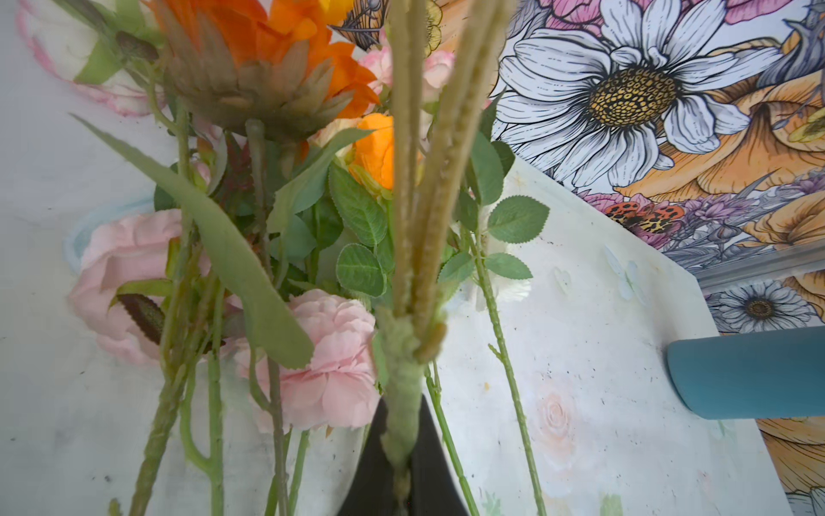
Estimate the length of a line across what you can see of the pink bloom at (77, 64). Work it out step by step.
True size ≈ 2.8 cm
Opposite edges: (66, 81), (98, 37)
Size in pixels = √((98 − 66)² + (81 − 37)²) = 54 px
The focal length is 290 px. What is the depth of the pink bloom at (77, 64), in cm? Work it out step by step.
Distance = focal length × true size / size in pixels = 290 × 2.8 / 54 = 15.0 cm
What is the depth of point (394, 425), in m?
0.068
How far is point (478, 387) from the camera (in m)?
0.242
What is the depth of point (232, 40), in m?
0.101
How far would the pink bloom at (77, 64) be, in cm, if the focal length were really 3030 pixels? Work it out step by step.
Distance = focal length × true size / size in pixels = 3030 × 2.8 / 54 = 157.1 cm
